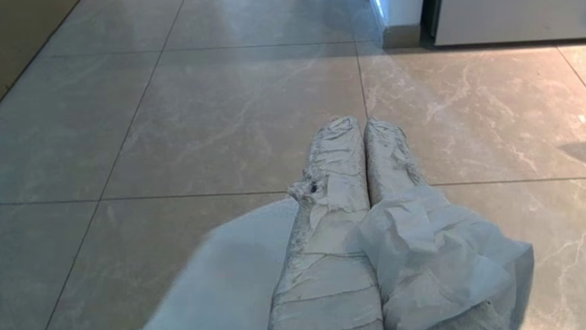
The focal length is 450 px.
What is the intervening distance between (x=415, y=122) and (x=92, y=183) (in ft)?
2.573

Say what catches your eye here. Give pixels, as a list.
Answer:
- trash bag [446, 260]

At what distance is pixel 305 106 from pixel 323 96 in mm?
62

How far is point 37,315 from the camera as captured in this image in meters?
0.833

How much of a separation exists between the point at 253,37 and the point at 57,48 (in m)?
0.642

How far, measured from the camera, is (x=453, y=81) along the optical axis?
123.6 cm

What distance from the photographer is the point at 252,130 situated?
3.771 feet

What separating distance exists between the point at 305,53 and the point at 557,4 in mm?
748

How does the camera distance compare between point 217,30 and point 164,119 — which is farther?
point 217,30

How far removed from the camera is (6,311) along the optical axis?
843mm

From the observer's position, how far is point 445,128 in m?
1.100

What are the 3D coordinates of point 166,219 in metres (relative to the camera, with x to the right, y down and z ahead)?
(-0.265, 0.115, 0.965)

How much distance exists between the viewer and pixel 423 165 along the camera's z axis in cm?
101.7

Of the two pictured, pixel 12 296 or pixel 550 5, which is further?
pixel 550 5

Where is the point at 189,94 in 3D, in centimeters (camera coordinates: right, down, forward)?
(-29.0, -19.6, 127.8)

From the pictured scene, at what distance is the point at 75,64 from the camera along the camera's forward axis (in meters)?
1.434

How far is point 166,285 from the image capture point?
853 mm

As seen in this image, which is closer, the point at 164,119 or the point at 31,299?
the point at 31,299
